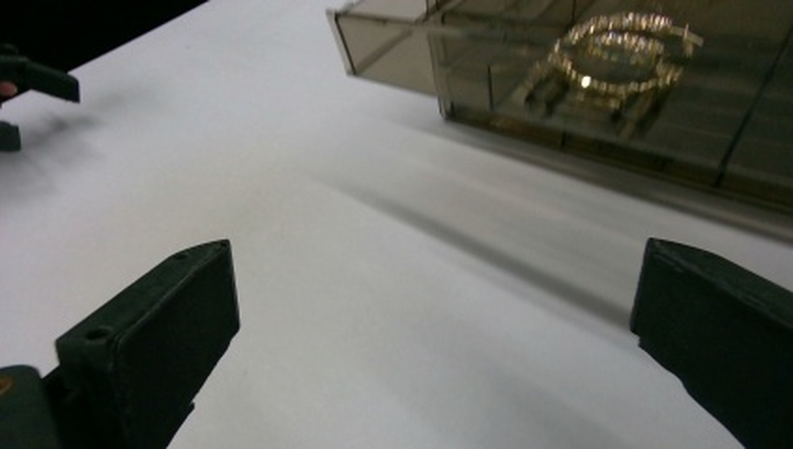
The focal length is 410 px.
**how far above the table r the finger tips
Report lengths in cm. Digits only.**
6.9

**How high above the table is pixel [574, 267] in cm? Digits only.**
0.0

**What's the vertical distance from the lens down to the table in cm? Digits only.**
15.7

